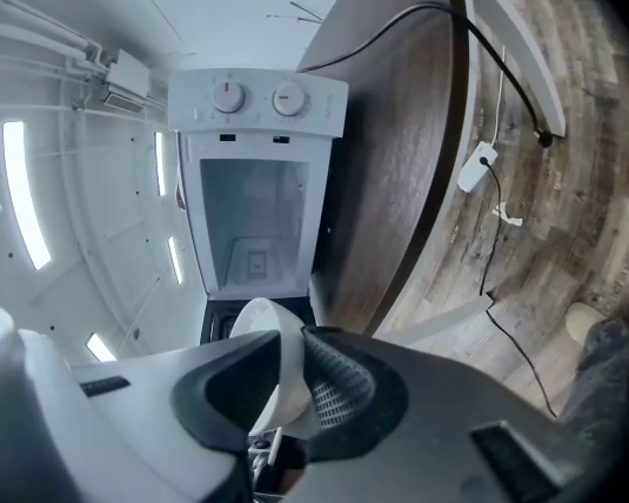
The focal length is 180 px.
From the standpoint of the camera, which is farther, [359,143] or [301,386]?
[359,143]

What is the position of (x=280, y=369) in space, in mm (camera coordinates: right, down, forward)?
(-19, 73, 97)

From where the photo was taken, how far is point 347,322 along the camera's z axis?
0.28 meters

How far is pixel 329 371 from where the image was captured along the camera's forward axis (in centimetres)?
7.9

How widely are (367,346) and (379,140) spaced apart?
0.20 meters

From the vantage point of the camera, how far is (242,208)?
1.754 ft

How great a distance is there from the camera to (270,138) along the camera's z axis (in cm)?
22.5

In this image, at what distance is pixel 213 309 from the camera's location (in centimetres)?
33.6

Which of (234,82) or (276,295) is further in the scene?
(276,295)

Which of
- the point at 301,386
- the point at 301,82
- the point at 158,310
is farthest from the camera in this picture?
the point at 158,310

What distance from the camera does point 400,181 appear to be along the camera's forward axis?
16.0 cm

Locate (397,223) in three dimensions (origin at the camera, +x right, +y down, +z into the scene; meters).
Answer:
(0.084, -0.027, 0.170)

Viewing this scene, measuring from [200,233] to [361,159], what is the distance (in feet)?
0.94

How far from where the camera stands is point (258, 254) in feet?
1.77

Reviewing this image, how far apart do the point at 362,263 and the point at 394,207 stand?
0.09 meters

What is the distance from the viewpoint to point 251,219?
0.56 m

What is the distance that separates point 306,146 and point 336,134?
51 millimetres

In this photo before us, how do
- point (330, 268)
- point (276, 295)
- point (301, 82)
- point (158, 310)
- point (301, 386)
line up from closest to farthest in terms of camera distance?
point (301, 386) < point (301, 82) < point (330, 268) < point (276, 295) < point (158, 310)

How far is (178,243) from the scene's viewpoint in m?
3.86

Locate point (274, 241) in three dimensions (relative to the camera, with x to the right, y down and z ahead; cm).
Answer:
(-13.7, -3.4, 59.5)

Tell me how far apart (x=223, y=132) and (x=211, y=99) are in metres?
0.05

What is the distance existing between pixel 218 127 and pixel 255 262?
392mm
